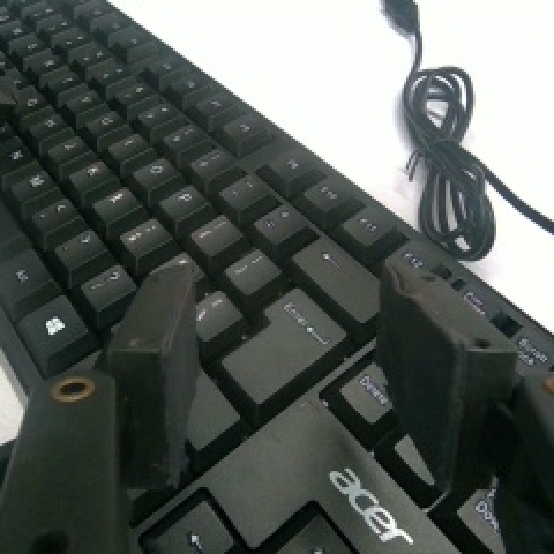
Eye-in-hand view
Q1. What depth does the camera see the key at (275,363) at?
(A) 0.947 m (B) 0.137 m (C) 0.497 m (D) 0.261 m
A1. (B)

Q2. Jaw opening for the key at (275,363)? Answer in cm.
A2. 1.9 cm

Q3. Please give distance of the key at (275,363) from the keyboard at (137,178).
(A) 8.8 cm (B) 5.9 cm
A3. (A)

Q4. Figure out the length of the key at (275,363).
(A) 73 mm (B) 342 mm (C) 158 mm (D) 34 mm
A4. (D)

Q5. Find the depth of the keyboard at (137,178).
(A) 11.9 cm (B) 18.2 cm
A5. (B)

